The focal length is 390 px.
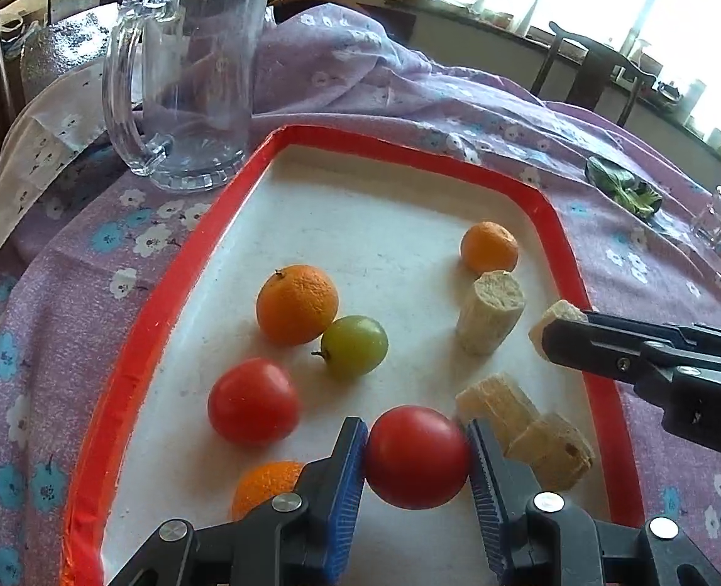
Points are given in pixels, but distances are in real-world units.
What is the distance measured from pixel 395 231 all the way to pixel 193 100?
16.0 centimetres

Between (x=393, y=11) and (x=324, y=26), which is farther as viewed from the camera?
(x=393, y=11)

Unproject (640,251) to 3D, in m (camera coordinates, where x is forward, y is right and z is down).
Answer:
(0.315, 0.279, -0.049)

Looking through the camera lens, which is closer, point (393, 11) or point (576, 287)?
point (576, 287)

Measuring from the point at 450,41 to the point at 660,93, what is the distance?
3.079 ft

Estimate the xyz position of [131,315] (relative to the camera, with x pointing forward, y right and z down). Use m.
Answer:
(0.171, -0.116, 0.008)

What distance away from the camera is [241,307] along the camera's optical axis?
18.4 cm

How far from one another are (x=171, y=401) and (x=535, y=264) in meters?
0.234

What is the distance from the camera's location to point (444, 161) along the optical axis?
273mm

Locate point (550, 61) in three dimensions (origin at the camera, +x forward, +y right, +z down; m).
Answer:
(1.143, 0.669, -0.899)

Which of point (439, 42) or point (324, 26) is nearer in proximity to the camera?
point (324, 26)

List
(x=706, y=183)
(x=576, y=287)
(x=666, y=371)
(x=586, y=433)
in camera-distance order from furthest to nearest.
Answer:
(x=706, y=183), (x=576, y=287), (x=586, y=433), (x=666, y=371)

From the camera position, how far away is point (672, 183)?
0.523 m

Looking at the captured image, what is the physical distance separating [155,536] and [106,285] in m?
0.159

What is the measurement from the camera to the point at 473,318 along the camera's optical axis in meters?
0.173

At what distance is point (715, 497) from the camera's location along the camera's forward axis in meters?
0.137

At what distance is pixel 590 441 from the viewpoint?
5.98 inches

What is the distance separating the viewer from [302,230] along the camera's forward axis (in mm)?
228

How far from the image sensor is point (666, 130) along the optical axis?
117.2cm

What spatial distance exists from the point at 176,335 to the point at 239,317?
0.105 feet

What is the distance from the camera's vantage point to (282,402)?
13.0 centimetres

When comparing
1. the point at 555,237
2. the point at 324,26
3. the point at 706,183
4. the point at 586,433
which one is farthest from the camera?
the point at 706,183

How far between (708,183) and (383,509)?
2.000 metres
